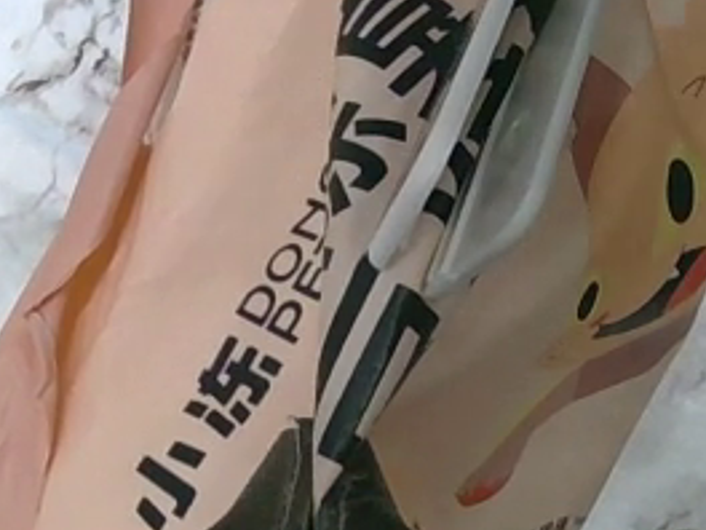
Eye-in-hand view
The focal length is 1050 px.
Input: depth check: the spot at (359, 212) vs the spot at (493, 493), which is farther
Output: the spot at (493, 493)
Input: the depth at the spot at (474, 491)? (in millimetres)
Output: roughly 195 millimetres
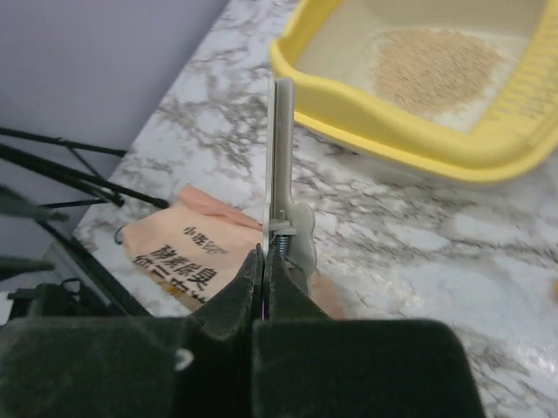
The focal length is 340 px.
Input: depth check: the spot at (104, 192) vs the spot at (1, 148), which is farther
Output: the spot at (104, 192)
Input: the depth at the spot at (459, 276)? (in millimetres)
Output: roughly 377 millimetres
